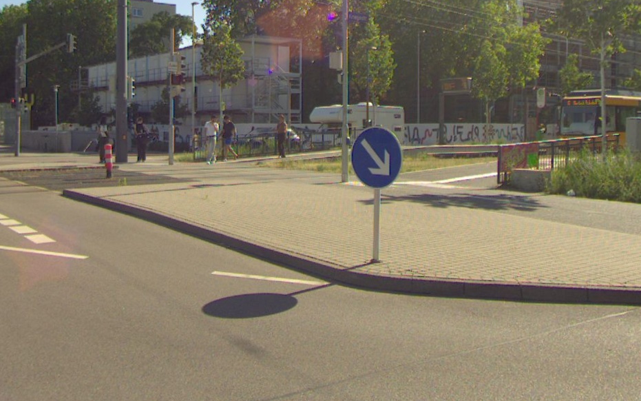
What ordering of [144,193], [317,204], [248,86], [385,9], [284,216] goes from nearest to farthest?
[284,216] → [317,204] → [144,193] → [248,86] → [385,9]

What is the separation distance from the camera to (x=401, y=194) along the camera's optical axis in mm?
11576

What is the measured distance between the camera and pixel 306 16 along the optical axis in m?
66.1

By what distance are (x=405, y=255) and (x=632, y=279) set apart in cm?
194

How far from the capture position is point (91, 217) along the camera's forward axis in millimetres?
9147

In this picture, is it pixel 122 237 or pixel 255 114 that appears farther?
pixel 255 114

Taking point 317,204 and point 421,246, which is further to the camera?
point 317,204

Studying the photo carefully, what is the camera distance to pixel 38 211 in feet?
31.6

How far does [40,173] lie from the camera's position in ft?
51.5

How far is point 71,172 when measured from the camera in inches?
655

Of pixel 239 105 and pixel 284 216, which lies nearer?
pixel 284 216

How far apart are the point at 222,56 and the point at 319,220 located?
19964 mm

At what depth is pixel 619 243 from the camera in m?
8.40

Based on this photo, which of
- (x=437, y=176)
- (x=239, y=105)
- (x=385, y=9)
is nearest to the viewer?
(x=437, y=176)

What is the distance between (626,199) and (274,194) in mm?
7078

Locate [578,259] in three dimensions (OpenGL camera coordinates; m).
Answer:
(2.50, -0.53, -7.37)

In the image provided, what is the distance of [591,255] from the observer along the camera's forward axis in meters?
7.54

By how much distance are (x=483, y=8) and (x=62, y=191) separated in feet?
216

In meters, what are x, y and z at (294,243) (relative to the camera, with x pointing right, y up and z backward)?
(-0.31, -0.45, -7.69)

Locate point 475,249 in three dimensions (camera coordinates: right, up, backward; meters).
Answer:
(1.59, -0.47, -7.65)

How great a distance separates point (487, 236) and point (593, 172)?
8.49 metres

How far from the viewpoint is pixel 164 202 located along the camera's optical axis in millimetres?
10029

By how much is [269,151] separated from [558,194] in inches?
586
